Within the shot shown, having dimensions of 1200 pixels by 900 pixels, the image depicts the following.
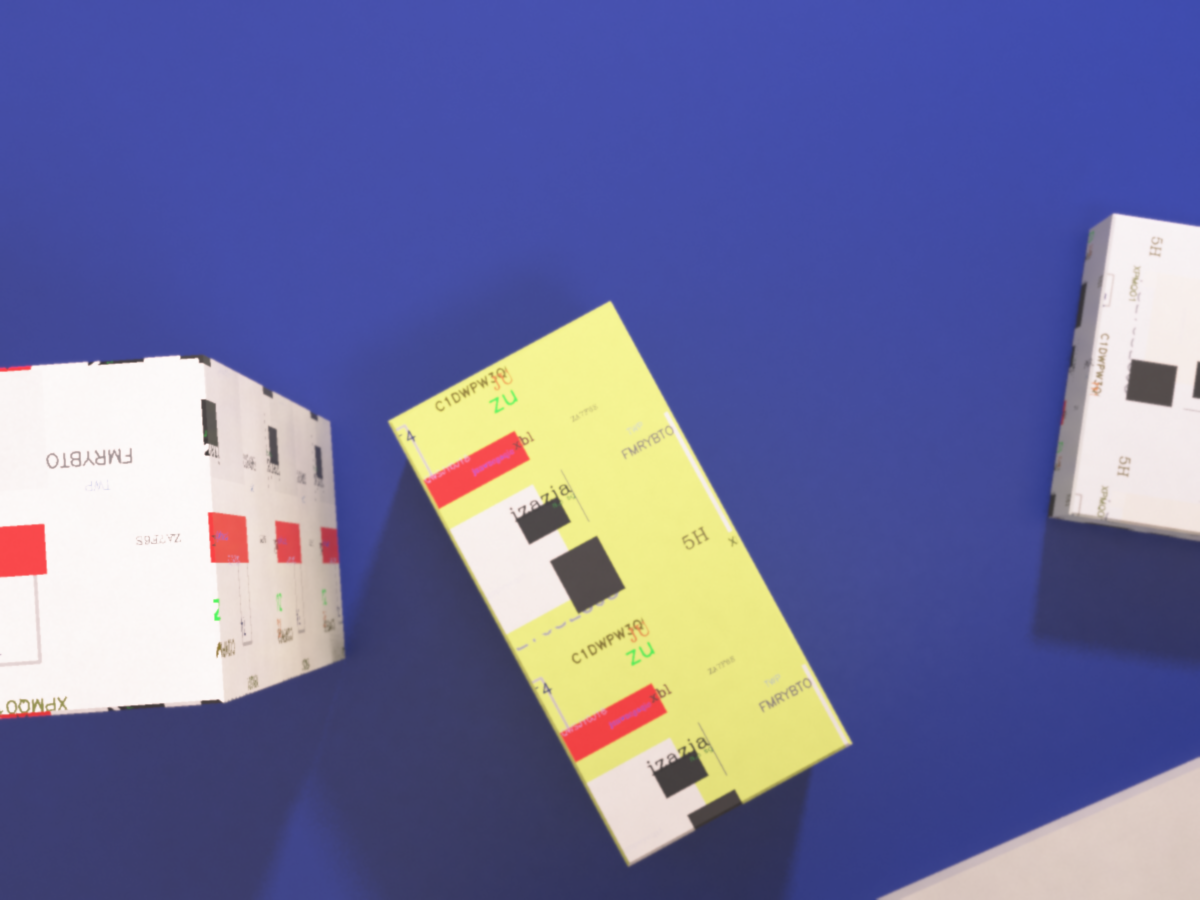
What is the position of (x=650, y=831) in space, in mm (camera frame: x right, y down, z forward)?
(12, 93, 546)

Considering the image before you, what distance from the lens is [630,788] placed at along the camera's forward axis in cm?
54.6

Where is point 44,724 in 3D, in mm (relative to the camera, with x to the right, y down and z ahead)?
(-155, 76, 624)

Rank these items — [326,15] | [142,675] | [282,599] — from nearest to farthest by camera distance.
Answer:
[142,675] → [282,599] → [326,15]

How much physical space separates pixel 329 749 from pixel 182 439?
0.216 meters

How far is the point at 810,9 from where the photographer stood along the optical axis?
24.97 inches

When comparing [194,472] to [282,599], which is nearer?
[194,472]

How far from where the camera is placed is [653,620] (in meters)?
0.548

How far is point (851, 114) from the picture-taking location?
24.91 inches

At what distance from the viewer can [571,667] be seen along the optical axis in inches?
21.56

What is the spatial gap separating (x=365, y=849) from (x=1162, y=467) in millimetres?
241

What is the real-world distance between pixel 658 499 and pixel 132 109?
0.200 meters

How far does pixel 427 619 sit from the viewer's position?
625 millimetres

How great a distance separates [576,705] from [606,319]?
0.312 ft

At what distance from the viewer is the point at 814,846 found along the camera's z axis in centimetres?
62.2

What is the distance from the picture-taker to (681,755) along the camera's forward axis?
547 mm

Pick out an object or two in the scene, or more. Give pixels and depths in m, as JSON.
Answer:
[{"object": "box", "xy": [619, 583], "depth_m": 0.549}]

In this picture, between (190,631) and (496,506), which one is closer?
(190,631)
